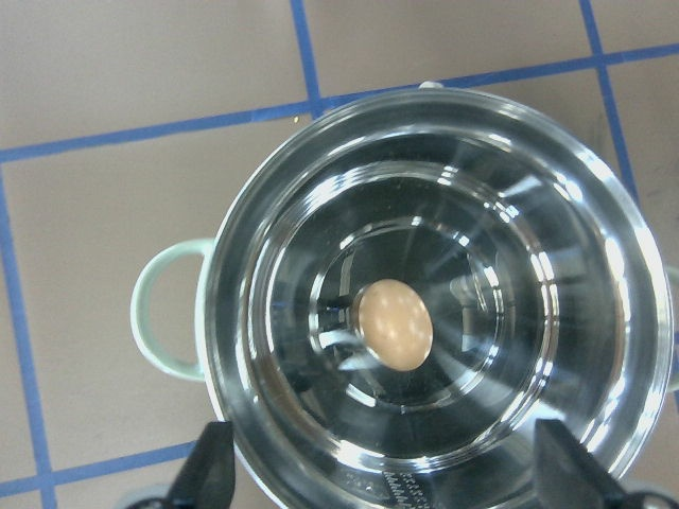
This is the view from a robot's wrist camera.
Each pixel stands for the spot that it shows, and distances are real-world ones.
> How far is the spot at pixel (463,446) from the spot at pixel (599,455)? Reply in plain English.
approx 89 mm
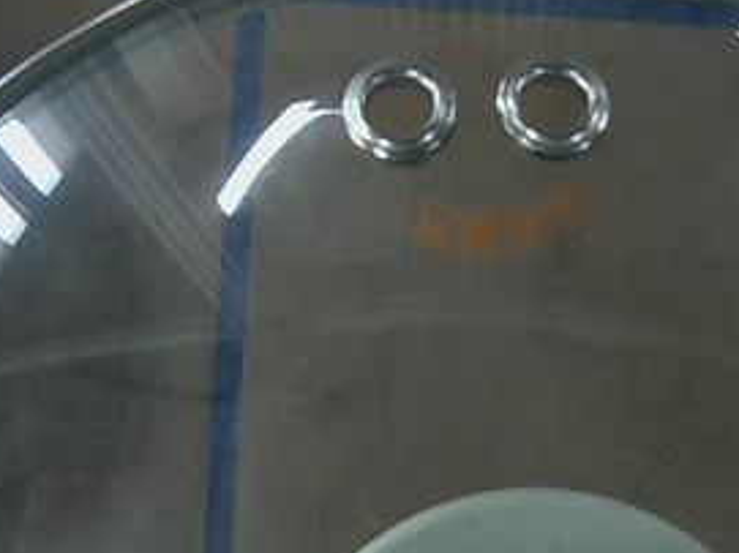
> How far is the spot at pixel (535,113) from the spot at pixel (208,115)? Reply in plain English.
approx 53 mm
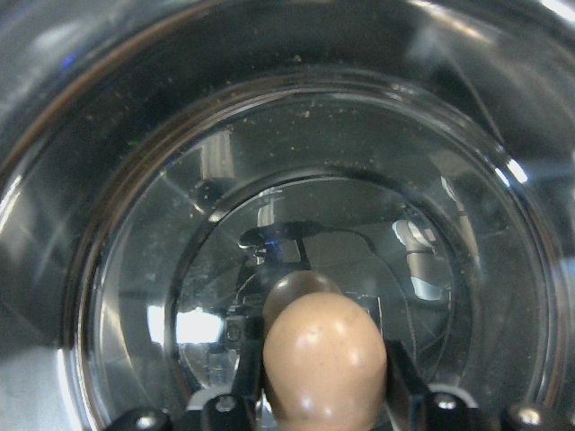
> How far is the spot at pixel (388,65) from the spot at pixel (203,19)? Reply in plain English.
approx 73 mm
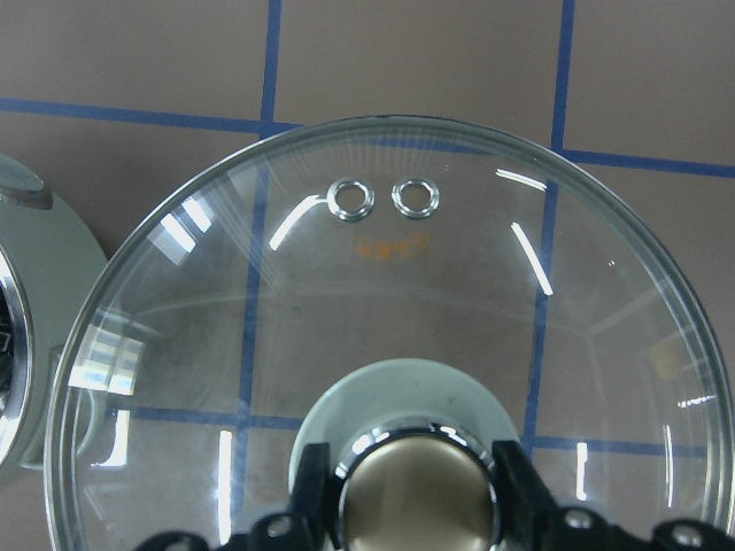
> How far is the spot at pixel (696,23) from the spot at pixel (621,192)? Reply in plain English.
approx 151 mm
